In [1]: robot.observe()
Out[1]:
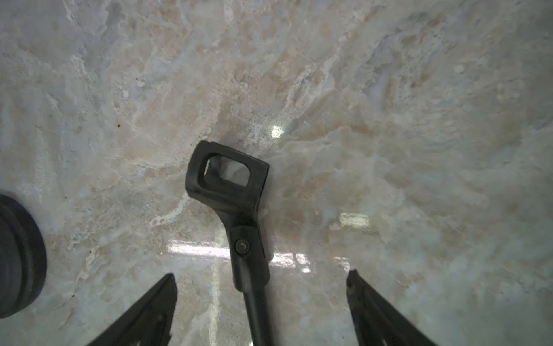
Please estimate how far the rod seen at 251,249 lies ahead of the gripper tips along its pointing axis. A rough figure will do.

Approx. 3 cm

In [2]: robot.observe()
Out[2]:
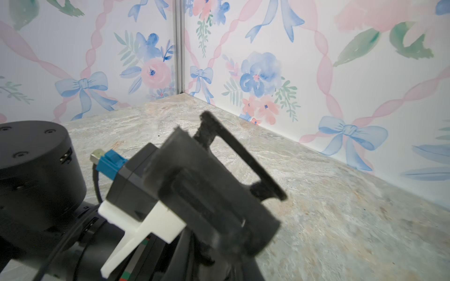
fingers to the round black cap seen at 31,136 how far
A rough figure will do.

Approx. 14 cm

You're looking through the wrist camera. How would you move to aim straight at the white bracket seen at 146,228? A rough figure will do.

4 cm to the left, 1 cm up

